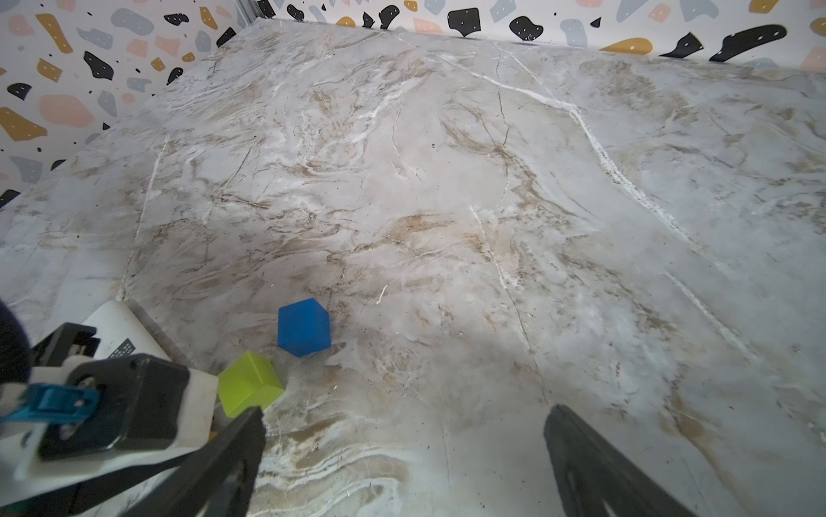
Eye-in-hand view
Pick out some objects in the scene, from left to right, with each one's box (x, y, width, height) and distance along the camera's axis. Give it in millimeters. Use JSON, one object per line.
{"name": "green cube", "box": [218, 352, 66, 65], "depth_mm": 205}
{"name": "blue cube", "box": [277, 298, 54, 59], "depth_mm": 217}

